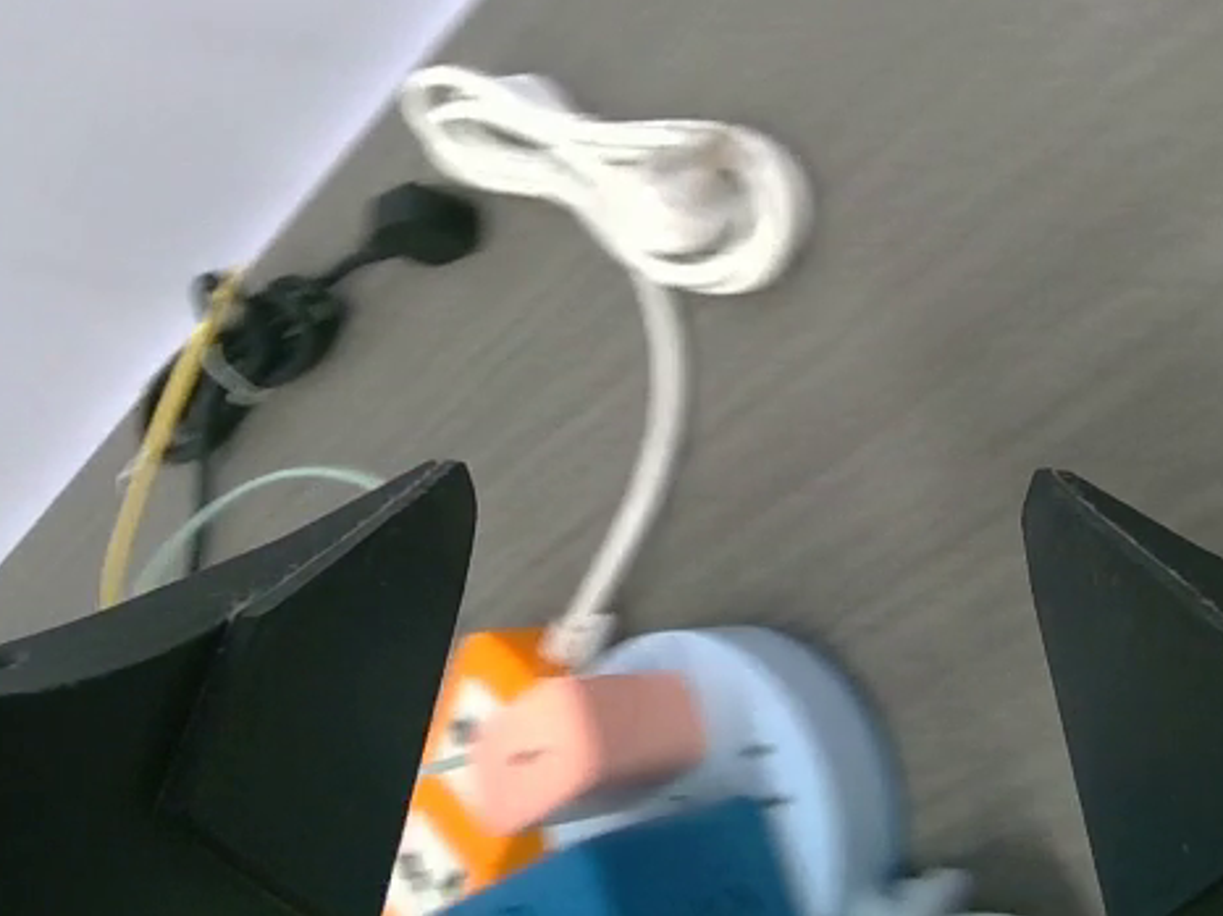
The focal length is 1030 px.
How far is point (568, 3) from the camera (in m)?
0.40
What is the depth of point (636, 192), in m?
0.30
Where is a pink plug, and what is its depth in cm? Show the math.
Pixel: (581, 744)
Edges: (470, 773), (697, 708)
Apparent size = sqrt((697 - 470)^2 + (773 - 708)^2) = 236 px
Physical size ≈ 5.8 cm
Distance = focal length * physical size / apparent size = 1030 * 5.8 / 236 = 25.3 cm
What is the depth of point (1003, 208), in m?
0.27
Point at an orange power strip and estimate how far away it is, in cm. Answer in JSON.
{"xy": [447, 859], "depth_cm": 31.4}
